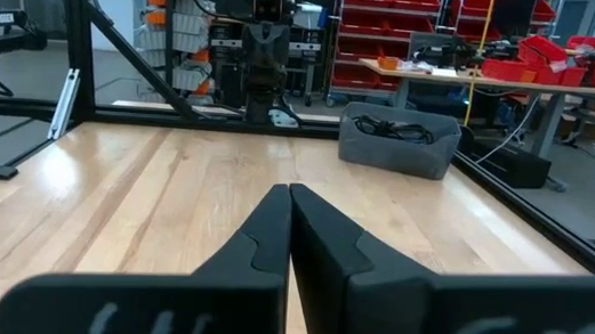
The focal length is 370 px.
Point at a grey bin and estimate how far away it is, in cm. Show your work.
Location: (420, 160)
Endpoints: (340, 131), (455, 149)
Apparent span = sqrt((455 - 340)**2 + (149 - 131)**2) = 116 px
Physical span ~ 17.6 cm
Distance from the camera = focal length * physical span / apparent span = 370 * 17.6 / 116 = 56.1 cm
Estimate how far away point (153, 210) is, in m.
0.441
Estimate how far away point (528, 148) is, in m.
3.048
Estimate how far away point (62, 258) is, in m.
0.347
